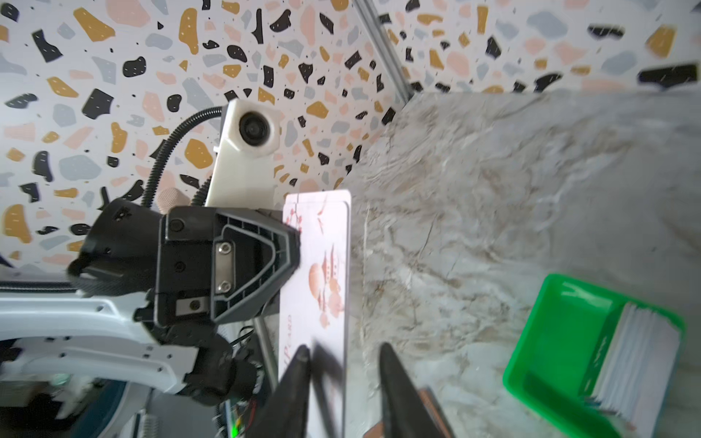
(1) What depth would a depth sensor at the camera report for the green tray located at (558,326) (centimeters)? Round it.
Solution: I'd estimate 28 cm.
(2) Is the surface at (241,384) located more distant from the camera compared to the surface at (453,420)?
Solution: yes
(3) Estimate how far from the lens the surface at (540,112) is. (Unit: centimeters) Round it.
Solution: It's 44 cm away.
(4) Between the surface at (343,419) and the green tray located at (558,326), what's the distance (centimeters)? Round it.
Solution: About 31 cm.
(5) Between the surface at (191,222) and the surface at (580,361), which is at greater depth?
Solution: Probably the surface at (580,361).
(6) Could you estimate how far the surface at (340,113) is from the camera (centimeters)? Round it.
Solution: Around 72 cm.
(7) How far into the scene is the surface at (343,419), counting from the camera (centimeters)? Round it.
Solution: It's about 8 cm away.
